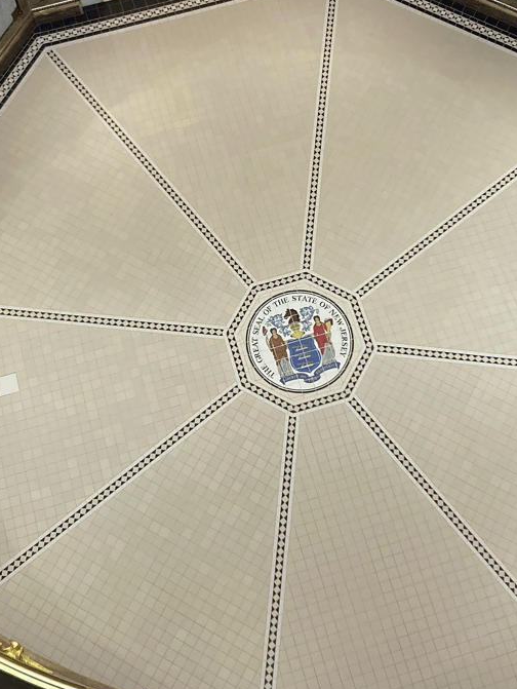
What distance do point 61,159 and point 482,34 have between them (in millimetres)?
4643

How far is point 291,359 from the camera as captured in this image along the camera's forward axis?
31.1ft

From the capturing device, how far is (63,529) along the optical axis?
891cm

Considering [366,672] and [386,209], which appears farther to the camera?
[386,209]

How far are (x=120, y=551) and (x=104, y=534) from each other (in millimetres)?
204

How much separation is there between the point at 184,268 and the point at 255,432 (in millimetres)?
1746

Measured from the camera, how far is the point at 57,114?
35.0 feet

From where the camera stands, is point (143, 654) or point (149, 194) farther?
point (149, 194)

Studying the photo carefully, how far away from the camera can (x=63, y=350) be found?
9558 millimetres

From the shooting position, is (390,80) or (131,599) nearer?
(131,599)

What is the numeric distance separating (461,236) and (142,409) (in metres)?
3.42

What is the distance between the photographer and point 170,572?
877 cm

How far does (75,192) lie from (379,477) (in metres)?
4.03

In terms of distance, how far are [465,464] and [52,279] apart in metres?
4.11

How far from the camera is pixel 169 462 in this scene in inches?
360

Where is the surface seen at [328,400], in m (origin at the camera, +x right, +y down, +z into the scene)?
(0.62, 0.49, 9.36)

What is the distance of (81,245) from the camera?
9.99 m

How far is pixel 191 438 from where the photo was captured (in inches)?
363

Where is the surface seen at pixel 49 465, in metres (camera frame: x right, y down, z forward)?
(-1.79, 1.03, 9.15)

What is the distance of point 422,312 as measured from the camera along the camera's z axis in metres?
9.68

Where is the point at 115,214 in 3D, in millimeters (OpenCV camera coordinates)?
(-1387, -1264, 10138)
